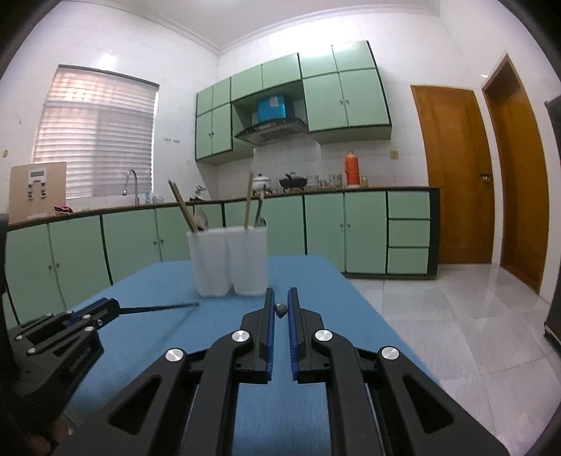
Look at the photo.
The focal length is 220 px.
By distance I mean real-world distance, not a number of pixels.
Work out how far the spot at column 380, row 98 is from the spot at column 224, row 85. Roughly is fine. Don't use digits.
One hundred ninety-three centimetres
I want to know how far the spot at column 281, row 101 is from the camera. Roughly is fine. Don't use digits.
Two hundred eleven centimetres
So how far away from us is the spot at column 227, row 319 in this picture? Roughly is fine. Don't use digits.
Thirty centimetres
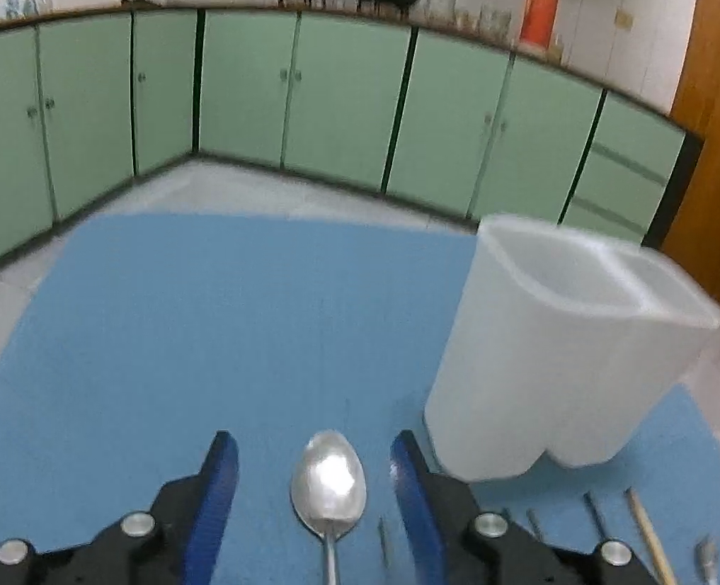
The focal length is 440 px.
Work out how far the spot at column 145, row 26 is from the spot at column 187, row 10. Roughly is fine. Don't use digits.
Twenty-nine centimetres
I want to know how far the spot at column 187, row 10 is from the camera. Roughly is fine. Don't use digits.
One hundred fifty-one centimetres
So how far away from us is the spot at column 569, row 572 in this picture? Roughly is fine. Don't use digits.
Six centimetres
